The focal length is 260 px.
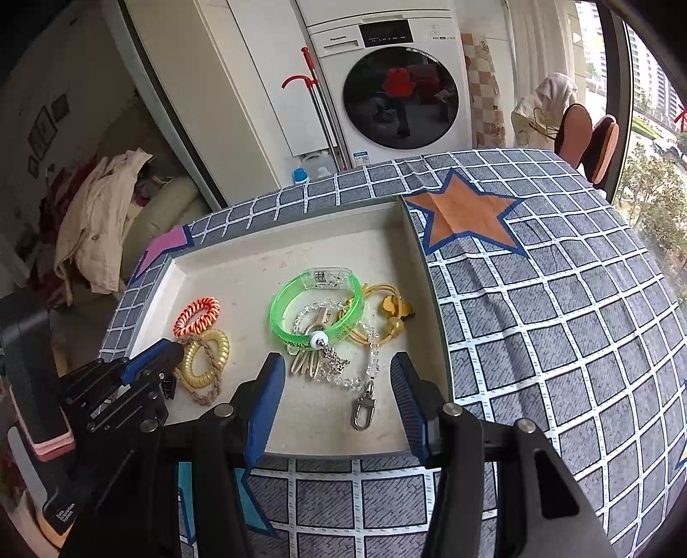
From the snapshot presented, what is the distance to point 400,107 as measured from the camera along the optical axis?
0.88 metres

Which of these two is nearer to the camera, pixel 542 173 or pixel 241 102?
pixel 542 173

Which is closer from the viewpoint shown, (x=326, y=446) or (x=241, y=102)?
(x=326, y=446)

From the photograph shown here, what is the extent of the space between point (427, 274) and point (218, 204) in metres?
1.11

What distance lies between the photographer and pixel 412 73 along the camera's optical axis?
748 millimetres

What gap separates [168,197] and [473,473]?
111.9 cm

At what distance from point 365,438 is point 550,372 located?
0.13 m

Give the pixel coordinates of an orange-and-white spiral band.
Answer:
[196, 316]

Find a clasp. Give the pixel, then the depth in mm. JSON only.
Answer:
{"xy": [362, 411], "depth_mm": 156}

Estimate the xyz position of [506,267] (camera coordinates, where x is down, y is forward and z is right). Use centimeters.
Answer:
(-2.2, 19.1, 14.5)

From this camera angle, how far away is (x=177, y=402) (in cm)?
19.4

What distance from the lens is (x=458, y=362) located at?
15.9cm

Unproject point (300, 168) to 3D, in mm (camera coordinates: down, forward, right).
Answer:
(-592, 1145, -170)

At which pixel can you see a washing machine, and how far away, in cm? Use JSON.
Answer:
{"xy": [400, 85], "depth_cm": 80.0}

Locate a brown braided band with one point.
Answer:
(205,396)

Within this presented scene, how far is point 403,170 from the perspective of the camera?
31.7 cm

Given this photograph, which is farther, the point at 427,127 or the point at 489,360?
the point at 427,127

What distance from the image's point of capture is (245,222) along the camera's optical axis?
0.35 m

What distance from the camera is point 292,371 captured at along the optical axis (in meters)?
0.18

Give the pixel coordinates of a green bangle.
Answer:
(284, 330)

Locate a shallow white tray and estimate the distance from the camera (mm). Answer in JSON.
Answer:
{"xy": [241, 275], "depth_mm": 271}

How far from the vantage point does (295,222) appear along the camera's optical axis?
0.841ft

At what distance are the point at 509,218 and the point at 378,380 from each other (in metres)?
0.21
